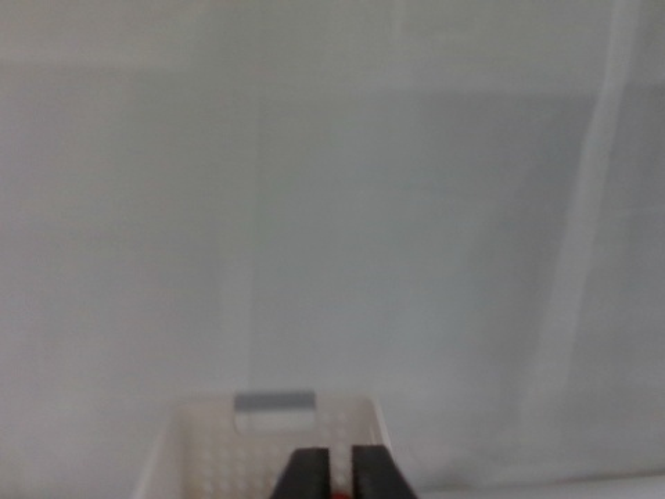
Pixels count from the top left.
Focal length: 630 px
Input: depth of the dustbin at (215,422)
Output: I'd say 58.5 centimeters.
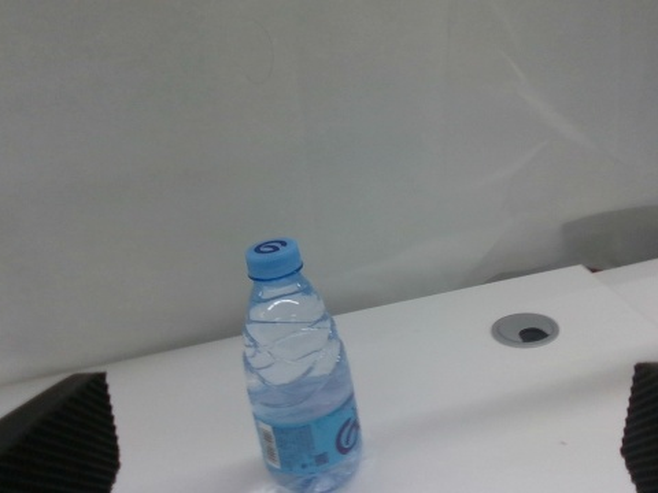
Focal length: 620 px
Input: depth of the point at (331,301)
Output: I'd say 66.6 centimeters.
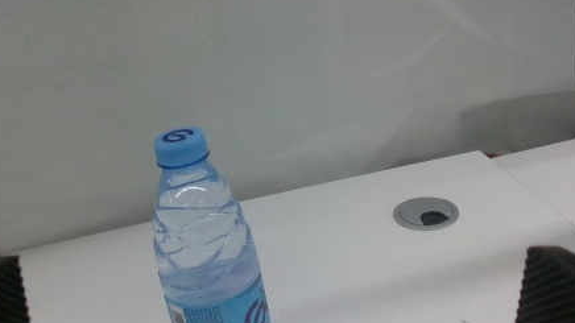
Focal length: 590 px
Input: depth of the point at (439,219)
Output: I'd say 55.6 centimeters.
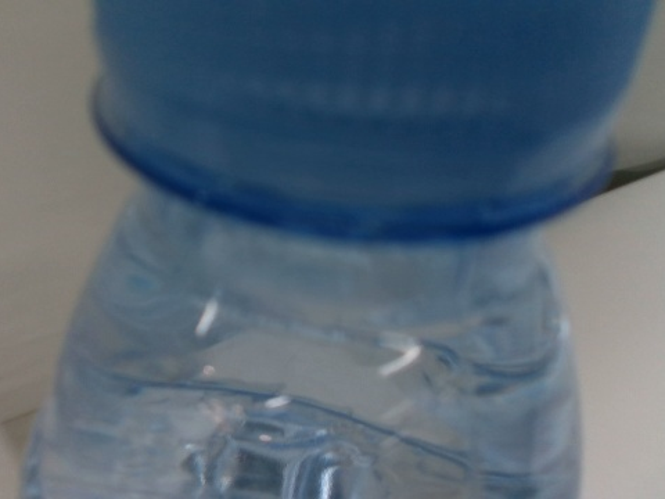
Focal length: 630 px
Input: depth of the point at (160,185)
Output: I'd say 30.4 centimeters.
